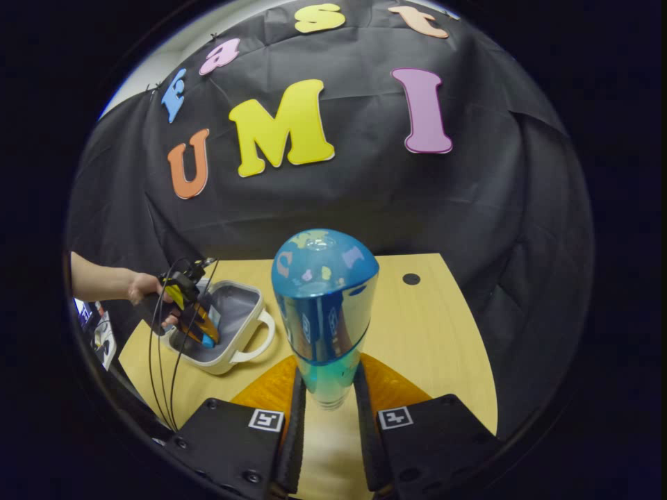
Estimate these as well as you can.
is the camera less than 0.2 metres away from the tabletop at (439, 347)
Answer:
No
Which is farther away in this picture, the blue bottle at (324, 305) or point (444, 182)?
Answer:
Between point (444, 182) and the blue bottle at (324, 305), the one that lies farther from the camera is point (444, 182).
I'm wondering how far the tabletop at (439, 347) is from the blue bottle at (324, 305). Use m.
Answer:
Taking depth into account, the blue bottle at (324, 305) and the tabletop at (439, 347) are 0.483 metres apart.
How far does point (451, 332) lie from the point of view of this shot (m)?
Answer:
In camera coordinates, point (451, 332) has a depth of 0.456 metres.
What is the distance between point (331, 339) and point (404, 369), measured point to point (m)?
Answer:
distance from point (331, 339) to point (404, 369) is roughly 0.420 metres
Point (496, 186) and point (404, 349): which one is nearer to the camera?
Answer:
The nearer to the camera, of point (496, 186) and point (404, 349), is point (404, 349).
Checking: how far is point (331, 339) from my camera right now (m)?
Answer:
Judging by eye, point (331, 339) is 0.073 metres from the camera.
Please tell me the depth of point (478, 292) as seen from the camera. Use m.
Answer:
Measured from the camera, point (478, 292) is 0.881 metres away.
